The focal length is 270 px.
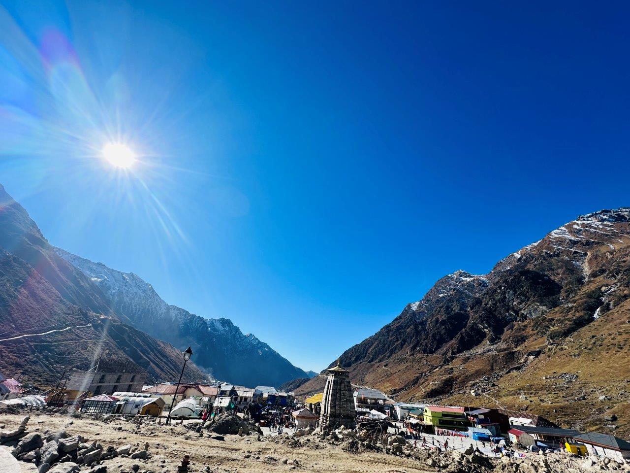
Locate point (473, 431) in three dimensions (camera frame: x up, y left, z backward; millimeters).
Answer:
(-34005, -27659, -47750)

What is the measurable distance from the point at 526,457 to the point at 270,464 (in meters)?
21.9

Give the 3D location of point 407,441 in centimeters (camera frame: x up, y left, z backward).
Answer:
(-2269, -1024, -3041)

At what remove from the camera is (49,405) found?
133 ft

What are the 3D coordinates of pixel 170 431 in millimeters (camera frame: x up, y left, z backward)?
(-17403, 12926, -24438)

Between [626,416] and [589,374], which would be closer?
[626,416]

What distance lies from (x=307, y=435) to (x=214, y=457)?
14195 millimetres

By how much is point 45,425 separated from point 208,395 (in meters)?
55.5

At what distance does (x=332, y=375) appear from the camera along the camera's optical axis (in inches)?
1455

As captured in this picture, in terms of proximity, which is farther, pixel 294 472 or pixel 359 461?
pixel 359 461

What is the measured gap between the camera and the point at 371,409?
79.9 metres

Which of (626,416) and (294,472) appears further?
(626,416)

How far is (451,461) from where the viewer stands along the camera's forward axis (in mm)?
21625

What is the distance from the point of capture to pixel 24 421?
22125 millimetres

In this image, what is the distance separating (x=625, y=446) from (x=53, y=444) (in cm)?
5998

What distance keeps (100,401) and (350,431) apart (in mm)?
35345

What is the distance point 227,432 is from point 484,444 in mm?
38140

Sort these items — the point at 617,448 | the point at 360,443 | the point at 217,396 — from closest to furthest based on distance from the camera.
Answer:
1. the point at 360,443
2. the point at 617,448
3. the point at 217,396

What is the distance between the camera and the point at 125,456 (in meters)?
16.1

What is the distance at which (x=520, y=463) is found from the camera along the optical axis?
21.0 meters

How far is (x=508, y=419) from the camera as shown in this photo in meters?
58.5

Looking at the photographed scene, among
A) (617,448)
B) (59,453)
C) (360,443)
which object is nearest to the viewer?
(59,453)

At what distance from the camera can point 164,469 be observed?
1433 cm
